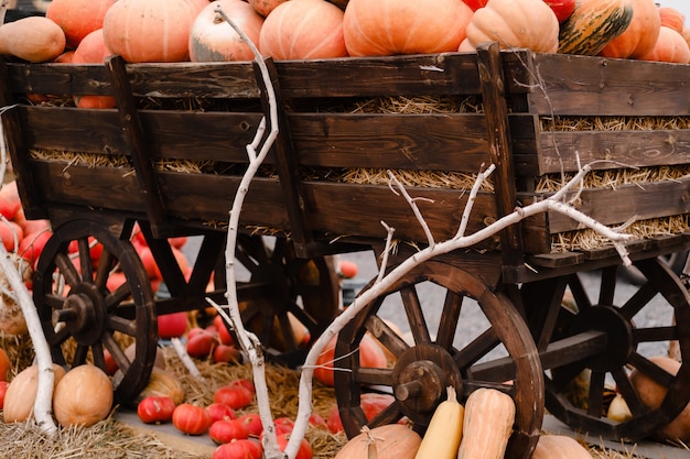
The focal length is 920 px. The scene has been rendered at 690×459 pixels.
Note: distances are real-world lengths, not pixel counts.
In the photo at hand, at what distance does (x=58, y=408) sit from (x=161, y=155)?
1.18m

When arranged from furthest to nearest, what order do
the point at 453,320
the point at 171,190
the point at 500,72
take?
the point at 171,190
the point at 453,320
the point at 500,72

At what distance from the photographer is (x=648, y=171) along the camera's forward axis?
122 inches

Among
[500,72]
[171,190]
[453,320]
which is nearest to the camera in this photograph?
[500,72]

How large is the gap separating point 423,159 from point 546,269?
495mm

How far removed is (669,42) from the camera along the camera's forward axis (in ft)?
10.8

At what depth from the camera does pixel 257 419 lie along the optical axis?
12.5 feet

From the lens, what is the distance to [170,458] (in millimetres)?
3598

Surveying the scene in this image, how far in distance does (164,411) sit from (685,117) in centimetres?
239

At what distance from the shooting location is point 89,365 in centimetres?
400

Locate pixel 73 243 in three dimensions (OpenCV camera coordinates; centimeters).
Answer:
(-164, 9, 554)

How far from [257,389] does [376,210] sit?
69cm

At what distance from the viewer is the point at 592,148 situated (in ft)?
9.20

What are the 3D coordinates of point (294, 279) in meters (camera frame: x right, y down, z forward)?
(-0.27, 0.27, 5.00)

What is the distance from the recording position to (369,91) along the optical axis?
9.38 ft

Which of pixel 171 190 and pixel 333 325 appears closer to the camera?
pixel 333 325

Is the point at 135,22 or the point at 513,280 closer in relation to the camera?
the point at 513,280

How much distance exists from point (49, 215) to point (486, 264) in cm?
240

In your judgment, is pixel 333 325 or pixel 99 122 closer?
pixel 333 325

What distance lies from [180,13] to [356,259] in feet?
23.3

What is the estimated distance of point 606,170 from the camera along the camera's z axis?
2.93m

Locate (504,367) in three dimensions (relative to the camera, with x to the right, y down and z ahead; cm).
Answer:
(53, 46, 307)

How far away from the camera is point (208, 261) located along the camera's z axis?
4.33 meters
